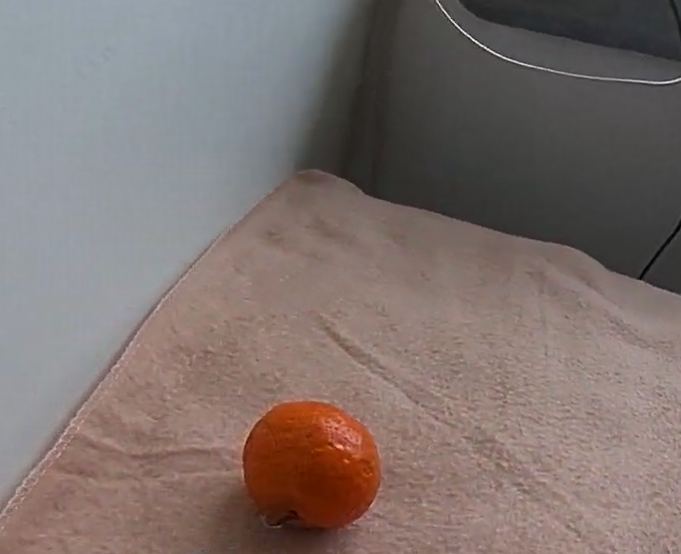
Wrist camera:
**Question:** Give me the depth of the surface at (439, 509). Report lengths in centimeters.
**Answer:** approx. 18.9cm

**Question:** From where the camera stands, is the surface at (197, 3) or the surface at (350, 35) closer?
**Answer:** the surface at (197, 3)

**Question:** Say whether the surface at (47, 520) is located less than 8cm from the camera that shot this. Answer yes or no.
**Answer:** no

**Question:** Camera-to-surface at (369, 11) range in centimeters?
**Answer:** approx. 43.7cm

